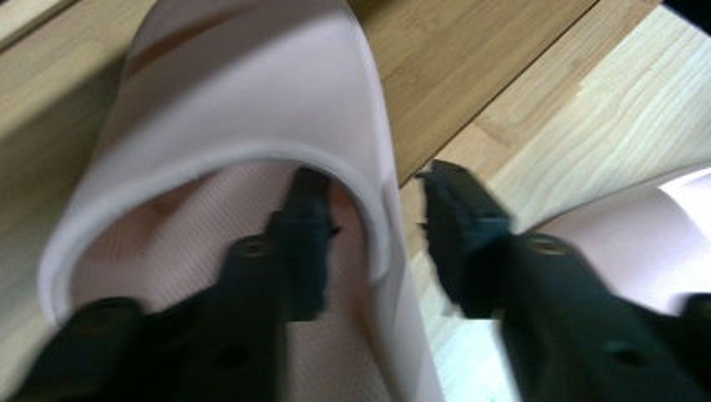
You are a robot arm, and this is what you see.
From where the camera stands, is the surface at <450, 364> or the surface at <612, 22> closer?
The surface at <450, 364>
